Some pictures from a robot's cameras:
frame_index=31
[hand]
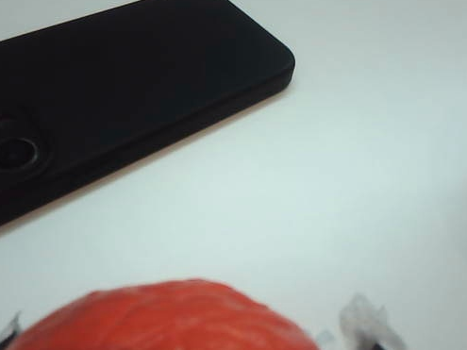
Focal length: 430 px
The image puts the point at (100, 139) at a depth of 157 mm.
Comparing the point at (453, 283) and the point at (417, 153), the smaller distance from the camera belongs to the point at (453, 283).
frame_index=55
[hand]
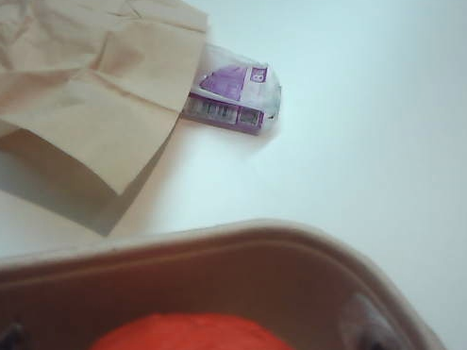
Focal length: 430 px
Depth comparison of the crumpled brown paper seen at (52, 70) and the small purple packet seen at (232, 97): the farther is the small purple packet.
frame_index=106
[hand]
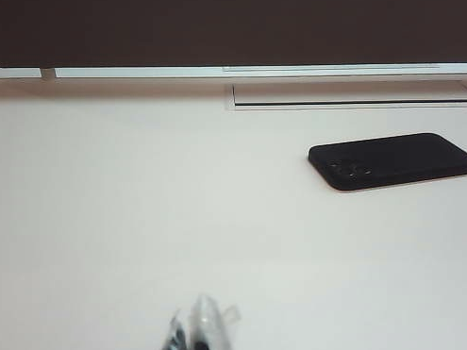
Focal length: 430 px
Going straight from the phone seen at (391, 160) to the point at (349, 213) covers 102 mm.
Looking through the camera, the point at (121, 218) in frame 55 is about 188 mm away.
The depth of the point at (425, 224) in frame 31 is 164 mm.
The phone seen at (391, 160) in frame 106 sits 458 mm from the camera.
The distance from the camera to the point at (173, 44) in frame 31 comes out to 195 mm.
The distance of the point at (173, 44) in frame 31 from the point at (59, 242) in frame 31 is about 102 mm.
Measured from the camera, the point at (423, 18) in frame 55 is 405 mm away.
